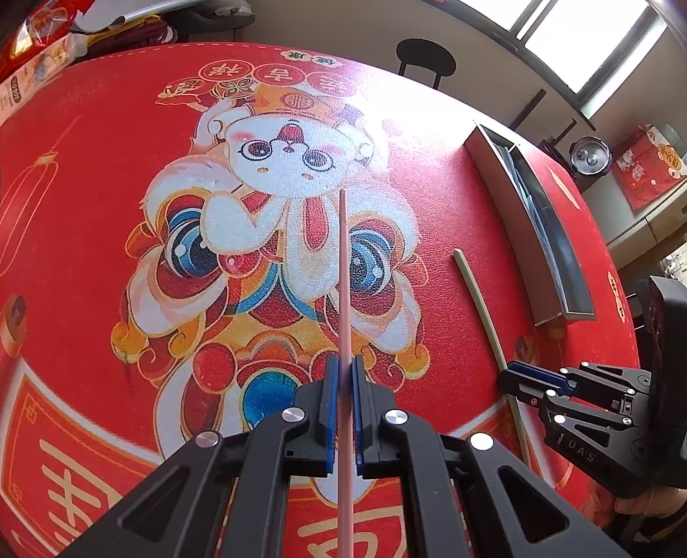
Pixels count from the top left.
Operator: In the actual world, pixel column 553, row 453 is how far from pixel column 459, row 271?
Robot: Approx. 20.5 centimeters
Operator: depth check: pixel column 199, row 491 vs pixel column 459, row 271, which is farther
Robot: Pixel column 459, row 271
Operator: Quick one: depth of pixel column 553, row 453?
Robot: Approx. 16.8 centimeters
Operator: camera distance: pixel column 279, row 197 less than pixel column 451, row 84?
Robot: Yes
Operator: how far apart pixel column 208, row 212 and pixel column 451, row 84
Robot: Approx. 133.8 centimeters
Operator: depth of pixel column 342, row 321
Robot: Approx. 13.8 centimeters
